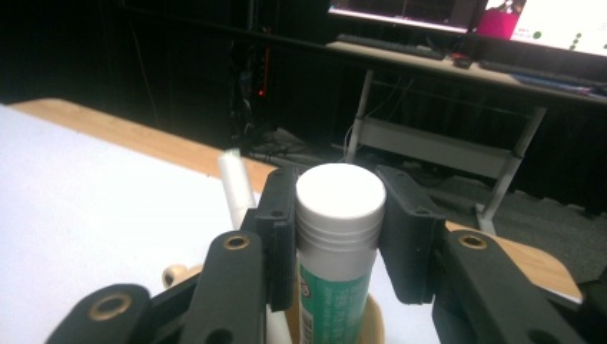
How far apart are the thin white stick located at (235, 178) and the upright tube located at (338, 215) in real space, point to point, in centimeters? 7.5 centimeters
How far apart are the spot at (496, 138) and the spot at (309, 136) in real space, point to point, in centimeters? 102.2 centimeters
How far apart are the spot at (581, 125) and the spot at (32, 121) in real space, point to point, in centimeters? 222.2 centimeters
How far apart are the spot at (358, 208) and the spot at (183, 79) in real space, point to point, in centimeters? 140.4 centimeters
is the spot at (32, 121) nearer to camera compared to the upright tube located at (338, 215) no
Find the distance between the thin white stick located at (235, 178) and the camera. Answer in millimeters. Somewhere near 142 millimeters.
